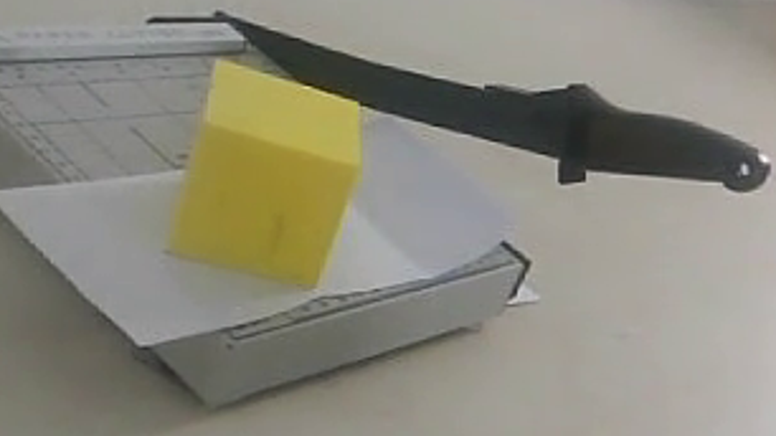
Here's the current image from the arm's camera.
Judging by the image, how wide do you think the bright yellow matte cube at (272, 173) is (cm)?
6.1 centimetres
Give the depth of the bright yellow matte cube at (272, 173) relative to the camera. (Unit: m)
0.470 metres
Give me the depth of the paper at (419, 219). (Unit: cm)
57.8 centimetres
